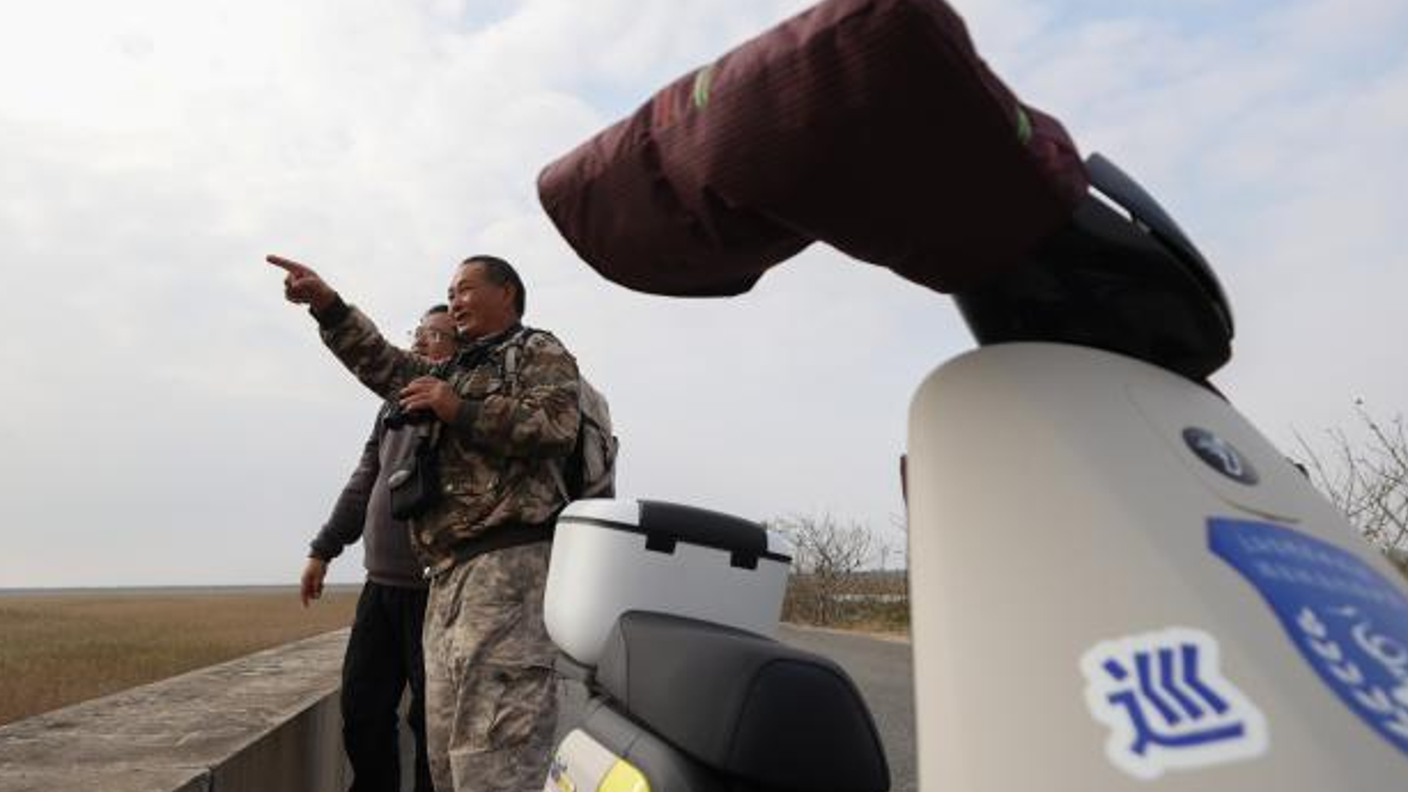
the man's dark trousers near <382, 717> minus the man in camouflage jacket near <476, 579> depth (meters): 0.8
nearer to lens (the camouflage pants / the scooter seat near <745, 705>): scooter seat
camera range to point <678, 575> (meters): 2.1
point <1333, 765> observed depth (meters): 1.0
point <545, 416> depth value (meters): 3.0
